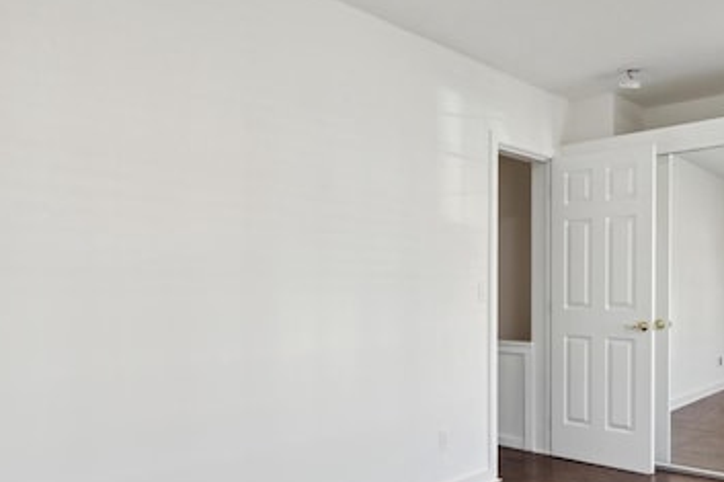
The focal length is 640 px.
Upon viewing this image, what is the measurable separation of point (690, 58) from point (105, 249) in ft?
11.3

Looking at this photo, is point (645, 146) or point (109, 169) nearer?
point (109, 169)

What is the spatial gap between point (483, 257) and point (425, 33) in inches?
53.7

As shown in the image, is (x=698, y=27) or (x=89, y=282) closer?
(x=89, y=282)

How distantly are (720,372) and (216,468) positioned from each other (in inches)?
130

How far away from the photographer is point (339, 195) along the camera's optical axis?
10.3 feet

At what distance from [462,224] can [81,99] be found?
2.17 meters

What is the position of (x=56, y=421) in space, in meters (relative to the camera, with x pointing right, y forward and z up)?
(-1.00, 2.24, -0.60)

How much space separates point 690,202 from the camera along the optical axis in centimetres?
411

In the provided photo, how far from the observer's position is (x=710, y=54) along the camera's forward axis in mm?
3689

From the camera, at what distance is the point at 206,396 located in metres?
2.61

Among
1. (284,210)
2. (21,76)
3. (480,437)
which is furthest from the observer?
(480,437)

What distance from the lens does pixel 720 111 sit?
4.44 m

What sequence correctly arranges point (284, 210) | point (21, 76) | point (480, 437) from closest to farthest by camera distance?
point (21, 76), point (284, 210), point (480, 437)

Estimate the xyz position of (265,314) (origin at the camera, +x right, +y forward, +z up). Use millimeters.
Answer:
(-403, 2815, -322)

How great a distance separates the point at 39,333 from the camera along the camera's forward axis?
2219 millimetres

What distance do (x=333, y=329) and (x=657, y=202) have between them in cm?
246

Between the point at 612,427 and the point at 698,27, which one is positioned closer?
the point at 698,27

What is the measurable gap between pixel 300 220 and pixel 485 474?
6.73ft

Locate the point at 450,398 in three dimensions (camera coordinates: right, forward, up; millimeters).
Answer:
(526, 3691, -930)

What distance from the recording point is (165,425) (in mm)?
2490

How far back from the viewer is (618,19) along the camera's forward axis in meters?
3.28

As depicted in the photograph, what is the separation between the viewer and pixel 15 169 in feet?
7.22
